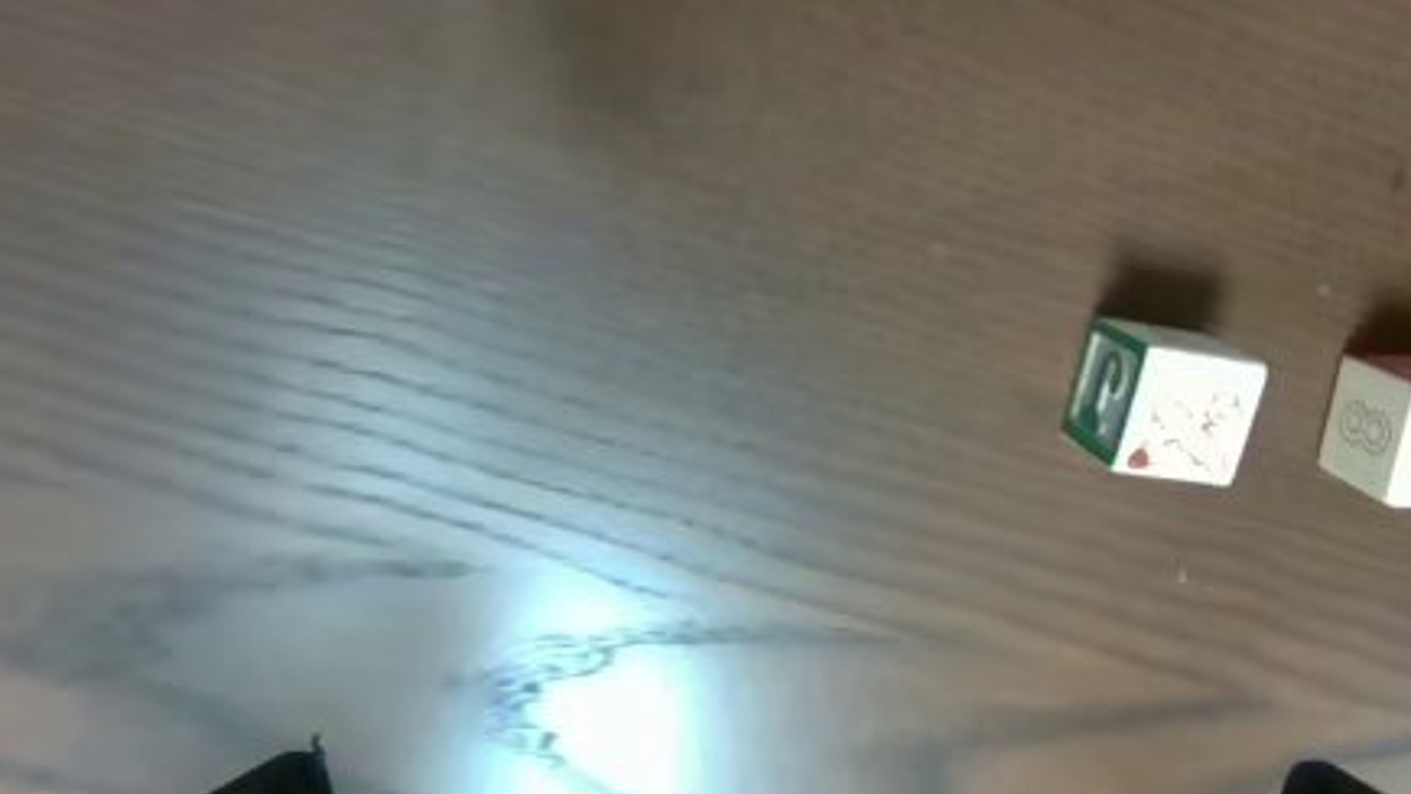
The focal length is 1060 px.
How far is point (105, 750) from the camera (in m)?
0.248
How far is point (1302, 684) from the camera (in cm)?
30.4
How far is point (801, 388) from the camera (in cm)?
24.9
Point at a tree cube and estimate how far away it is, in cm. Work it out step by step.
Location: (1168, 388)
Edge pixels: (1073, 384), (1250, 423)
Size in the image = sqrt((1250 - 1073)**2 + (423 - 384)**2) = 181 px
Actual size ~ 4.1 cm
Depth = focal length * actual size / size in the image = 1060 * 4.1 / 181 = 24.0 cm
